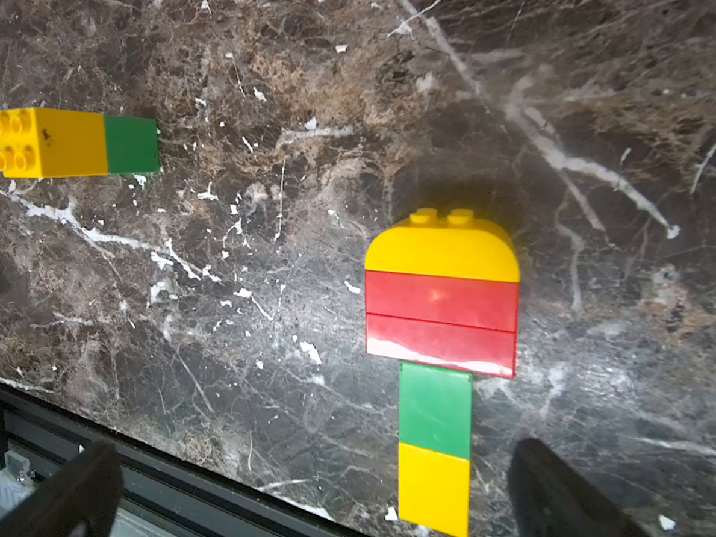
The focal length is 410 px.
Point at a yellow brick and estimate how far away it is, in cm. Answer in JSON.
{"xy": [431, 472], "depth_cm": 18.7}
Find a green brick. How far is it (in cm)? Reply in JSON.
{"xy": [435, 400], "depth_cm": 18.1}
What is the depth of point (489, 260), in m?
0.163
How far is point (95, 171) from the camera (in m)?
0.225
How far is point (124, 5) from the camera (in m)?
0.259
